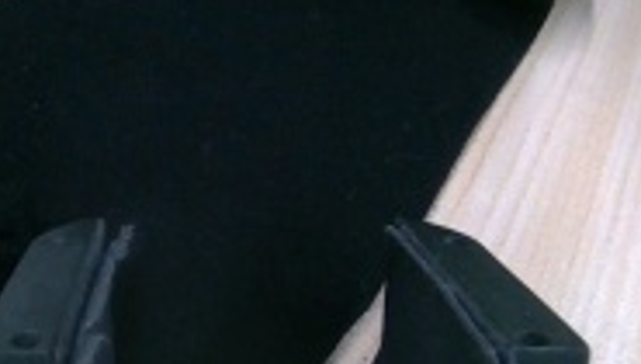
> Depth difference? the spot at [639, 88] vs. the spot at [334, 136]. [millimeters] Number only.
53
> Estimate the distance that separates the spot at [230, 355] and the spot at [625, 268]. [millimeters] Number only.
86
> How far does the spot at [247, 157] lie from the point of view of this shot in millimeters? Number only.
112
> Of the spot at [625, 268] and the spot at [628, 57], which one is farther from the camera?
spot at [628, 57]
